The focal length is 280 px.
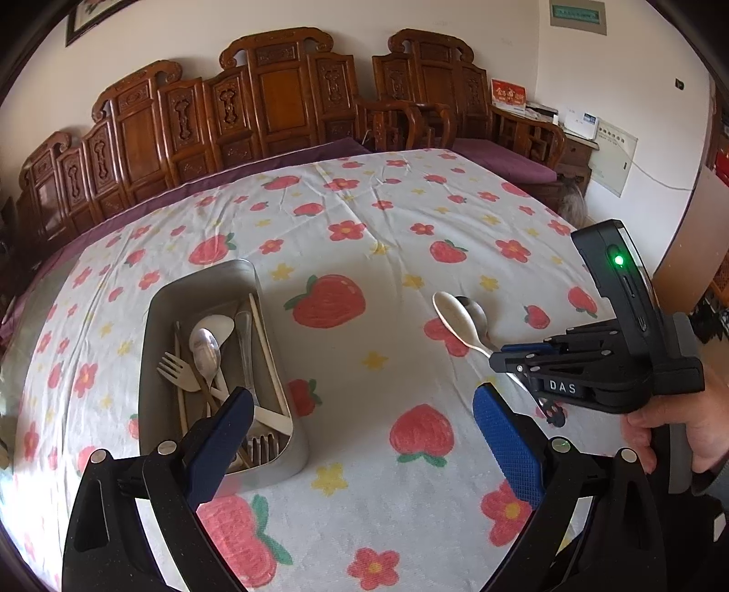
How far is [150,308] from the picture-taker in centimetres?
22.3

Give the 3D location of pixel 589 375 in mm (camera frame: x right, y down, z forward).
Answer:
(129, 38, 119)

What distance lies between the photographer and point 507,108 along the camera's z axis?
1214 millimetres

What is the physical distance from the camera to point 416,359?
246mm

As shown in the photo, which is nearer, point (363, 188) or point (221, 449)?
point (221, 449)

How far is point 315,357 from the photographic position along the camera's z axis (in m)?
0.251

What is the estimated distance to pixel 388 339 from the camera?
0.862ft

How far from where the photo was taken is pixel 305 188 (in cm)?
50.8

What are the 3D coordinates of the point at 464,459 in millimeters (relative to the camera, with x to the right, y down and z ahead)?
(77, 114, 183)

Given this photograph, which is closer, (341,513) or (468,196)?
(341,513)

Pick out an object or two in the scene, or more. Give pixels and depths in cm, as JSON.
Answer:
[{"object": "cream spoon", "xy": [454, 317], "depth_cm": 25.7}, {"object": "tray", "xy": [156, 315], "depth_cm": 23.1}, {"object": "metal spoon", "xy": [475, 312], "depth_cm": 26.2}]

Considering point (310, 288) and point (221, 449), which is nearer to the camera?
point (221, 449)

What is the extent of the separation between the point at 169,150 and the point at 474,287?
4.426ft

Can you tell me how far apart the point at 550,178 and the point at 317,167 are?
1012mm

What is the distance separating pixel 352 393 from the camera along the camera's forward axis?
0.743 feet

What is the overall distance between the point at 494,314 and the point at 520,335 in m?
0.037

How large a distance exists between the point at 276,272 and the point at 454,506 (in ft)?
1.016

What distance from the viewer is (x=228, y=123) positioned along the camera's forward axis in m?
0.928
